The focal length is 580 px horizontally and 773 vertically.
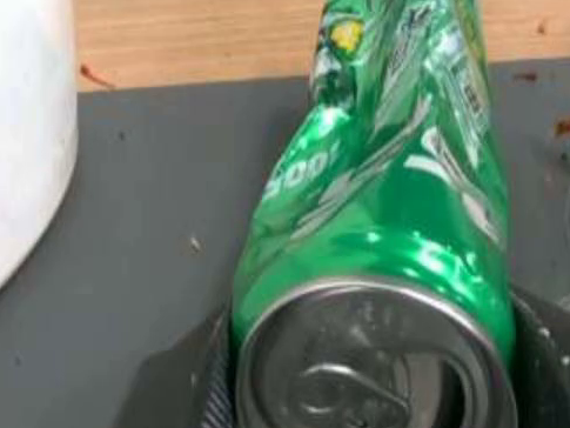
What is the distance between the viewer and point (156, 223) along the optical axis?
0.191 m

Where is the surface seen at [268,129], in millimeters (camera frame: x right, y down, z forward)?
(-6, -24, 229)

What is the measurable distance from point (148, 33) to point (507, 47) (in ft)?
0.584

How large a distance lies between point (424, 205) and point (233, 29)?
0.209m

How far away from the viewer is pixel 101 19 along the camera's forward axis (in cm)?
30.3

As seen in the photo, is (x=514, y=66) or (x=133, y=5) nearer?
(x=514, y=66)

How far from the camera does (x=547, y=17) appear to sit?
31.6 centimetres

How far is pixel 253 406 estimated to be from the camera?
11.0 centimetres

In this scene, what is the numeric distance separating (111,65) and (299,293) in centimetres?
19.6

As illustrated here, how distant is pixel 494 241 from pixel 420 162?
18 millimetres

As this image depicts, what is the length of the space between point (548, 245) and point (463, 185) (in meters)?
0.080

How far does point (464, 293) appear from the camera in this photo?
0.096 meters

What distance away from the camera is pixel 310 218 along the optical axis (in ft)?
0.367

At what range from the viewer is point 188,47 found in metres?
0.282

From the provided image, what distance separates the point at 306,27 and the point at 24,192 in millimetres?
177

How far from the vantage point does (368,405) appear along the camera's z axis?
0.349 ft

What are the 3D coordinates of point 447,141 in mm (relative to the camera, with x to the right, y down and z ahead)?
(33, -11, 117)

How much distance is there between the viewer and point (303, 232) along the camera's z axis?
10.7 centimetres

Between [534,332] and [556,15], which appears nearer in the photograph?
[534,332]

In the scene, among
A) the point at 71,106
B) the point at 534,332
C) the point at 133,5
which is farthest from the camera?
the point at 133,5

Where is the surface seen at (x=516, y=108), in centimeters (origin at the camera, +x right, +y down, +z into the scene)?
(9.7, -3.3, 23.9)

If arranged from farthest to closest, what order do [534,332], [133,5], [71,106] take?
[133,5] → [71,106] → [534,332]

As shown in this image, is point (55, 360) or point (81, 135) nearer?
point (55, 360)
